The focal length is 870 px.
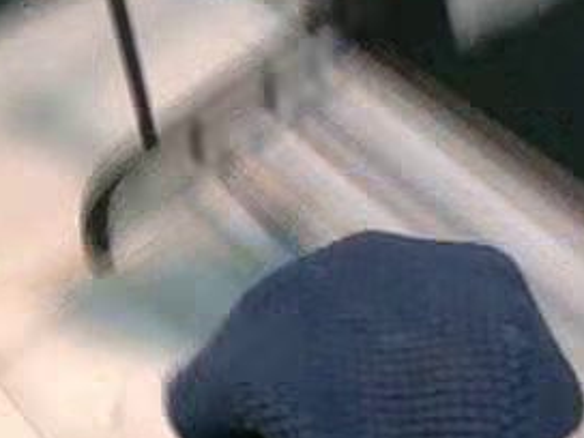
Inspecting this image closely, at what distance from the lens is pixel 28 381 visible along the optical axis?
932 mm

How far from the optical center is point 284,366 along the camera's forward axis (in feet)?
0.266

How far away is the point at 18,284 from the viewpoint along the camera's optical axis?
3.284 feet

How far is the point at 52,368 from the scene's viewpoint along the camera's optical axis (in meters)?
0.941

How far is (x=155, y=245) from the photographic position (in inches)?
40.51

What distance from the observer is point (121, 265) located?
1013 millimetres

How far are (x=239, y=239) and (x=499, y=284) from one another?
3.113 ft

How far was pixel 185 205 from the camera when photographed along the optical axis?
3.499ft

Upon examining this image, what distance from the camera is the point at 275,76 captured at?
3.350ft

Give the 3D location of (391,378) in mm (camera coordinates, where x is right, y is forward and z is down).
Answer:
(9, 76, 14)

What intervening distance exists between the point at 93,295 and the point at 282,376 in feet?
3.089

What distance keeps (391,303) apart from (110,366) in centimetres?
89.0

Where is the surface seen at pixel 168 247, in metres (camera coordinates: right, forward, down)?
(-0.146, 1.029, 0.034)

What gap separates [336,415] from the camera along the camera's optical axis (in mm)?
73

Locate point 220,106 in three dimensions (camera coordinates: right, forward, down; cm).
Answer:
(-8.1, 98.2, -13.0)

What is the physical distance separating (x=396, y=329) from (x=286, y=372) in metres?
0.011
